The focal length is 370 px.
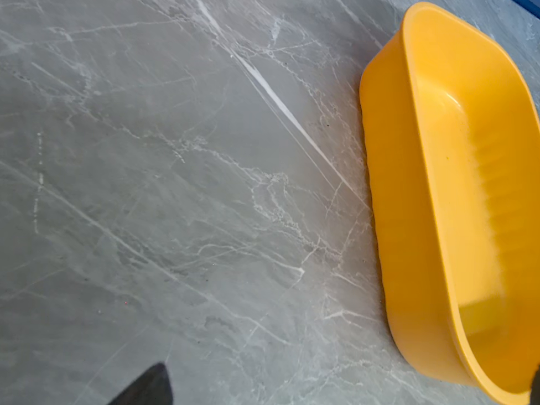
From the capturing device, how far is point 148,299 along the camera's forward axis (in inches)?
7.15

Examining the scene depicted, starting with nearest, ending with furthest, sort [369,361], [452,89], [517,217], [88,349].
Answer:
[88,349] < [369,361] < [517,217] < [452,89]

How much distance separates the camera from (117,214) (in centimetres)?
18.5

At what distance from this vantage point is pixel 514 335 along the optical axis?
264 mm

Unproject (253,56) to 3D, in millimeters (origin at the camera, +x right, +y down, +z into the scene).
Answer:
(-9, -88, 241)

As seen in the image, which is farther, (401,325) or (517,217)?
(517,217)

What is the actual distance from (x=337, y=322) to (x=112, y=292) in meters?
0.11

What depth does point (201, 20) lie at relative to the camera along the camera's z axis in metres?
0.23

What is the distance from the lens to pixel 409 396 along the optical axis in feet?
0.73

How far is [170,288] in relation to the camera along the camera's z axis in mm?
186

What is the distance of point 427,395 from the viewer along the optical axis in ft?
0.75

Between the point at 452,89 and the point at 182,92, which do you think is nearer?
the point at 182,92

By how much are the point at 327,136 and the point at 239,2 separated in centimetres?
10.0

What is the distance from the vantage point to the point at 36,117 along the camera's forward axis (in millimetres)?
183

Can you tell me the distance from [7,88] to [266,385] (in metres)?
0.17

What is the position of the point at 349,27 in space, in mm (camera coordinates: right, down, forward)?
(66, -135, 292)

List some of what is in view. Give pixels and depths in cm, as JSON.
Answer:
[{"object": "bin", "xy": [388, 193], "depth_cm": 22.9}]

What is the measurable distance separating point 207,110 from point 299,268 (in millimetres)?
97
